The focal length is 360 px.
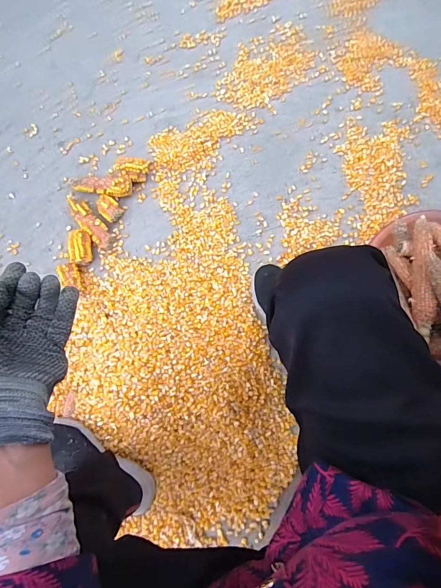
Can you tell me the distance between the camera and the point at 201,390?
68.7 centimetres

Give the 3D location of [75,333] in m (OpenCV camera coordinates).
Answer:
(-0.298, 0.081, 0.736)

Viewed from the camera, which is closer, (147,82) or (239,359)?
(239,359)

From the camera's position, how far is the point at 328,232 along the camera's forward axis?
30.67 inches

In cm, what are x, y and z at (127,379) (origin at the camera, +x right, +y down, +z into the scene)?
(-17.6, 16.2, 67.6)

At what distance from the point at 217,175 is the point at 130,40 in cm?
44.7

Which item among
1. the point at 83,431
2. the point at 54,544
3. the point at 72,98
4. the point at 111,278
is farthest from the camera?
the point at 72,98

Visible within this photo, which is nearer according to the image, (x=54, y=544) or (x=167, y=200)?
(x=54, y=544)

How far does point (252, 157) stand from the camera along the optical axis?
832 mm

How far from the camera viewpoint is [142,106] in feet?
2.887

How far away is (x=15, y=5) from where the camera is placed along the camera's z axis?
95.6 cm

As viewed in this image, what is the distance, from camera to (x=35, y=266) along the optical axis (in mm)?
794

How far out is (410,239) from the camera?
62.3cm

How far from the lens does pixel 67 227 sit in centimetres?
81.5

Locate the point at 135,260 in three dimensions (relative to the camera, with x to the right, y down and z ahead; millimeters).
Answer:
(-188, -73, 785)

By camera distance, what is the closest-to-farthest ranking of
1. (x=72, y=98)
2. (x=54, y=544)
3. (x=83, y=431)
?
(x=54, y=544) < (x=83, y=431) < (x=72, y=98)

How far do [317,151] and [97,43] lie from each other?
2.072 ft

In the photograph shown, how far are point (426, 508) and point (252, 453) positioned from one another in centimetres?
42.9

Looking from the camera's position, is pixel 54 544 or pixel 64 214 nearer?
pixel 54 544

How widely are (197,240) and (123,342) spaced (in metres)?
0.269

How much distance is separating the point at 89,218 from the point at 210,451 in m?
0.556

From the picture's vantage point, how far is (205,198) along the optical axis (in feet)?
2.653

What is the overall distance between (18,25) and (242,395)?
3.617 feet
